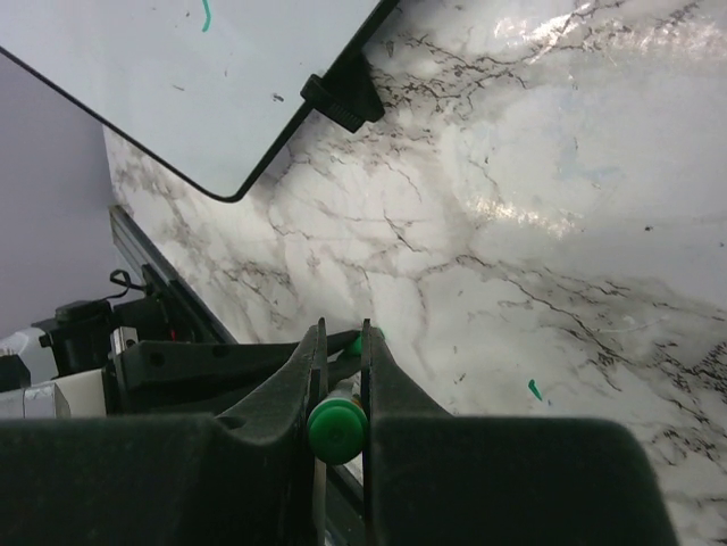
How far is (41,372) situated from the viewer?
0.47 m

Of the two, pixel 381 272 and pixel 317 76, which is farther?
pixel 381 272

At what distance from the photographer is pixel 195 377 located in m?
0.22

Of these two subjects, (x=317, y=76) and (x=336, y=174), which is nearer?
(x=317, y=76)

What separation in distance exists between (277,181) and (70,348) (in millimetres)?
348

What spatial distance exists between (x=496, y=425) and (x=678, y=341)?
0.14 metres

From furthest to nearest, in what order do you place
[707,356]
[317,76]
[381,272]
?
[381,272]
[317,76]
[707,356]

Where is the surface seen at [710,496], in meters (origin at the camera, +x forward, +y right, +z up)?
(0.143, 0.111, -0.071)

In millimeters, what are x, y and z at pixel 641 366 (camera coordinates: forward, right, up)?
(150, 93, -31)

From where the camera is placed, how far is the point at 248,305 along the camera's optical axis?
0.40 metres

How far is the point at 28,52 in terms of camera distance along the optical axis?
264 mm

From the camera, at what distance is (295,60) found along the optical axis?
0.652 ft

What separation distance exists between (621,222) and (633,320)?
1.30 inches

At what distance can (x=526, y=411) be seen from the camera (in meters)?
0.19

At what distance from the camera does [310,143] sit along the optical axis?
0.876 ft

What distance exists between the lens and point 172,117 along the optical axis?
26.3cm

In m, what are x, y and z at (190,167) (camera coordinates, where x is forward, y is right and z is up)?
(0.297, -0.118, 0.072)

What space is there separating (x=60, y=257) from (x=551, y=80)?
2.705ft

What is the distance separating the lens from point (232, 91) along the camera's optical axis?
0.23 m

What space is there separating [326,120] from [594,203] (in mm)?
155

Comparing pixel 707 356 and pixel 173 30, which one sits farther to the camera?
pixel 173 30

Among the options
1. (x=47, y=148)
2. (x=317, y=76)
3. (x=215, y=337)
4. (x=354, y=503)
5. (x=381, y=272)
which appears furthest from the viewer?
(x=47, y=148)

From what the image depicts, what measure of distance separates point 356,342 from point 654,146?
17.8 cm
